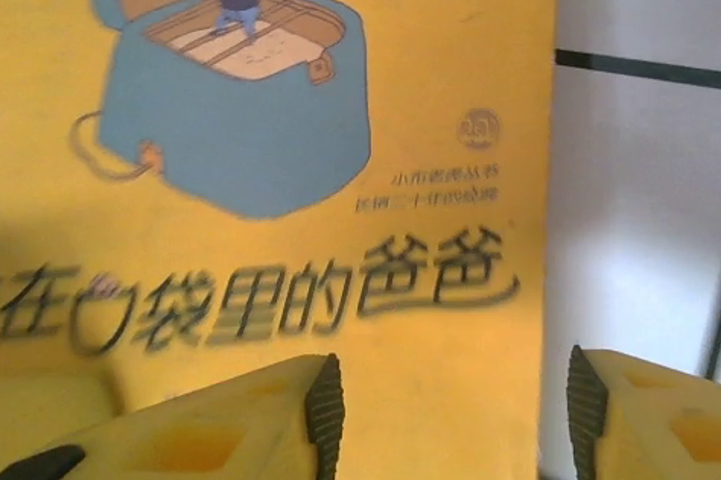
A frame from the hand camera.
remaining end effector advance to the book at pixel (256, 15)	0.07 m
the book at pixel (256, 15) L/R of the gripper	left
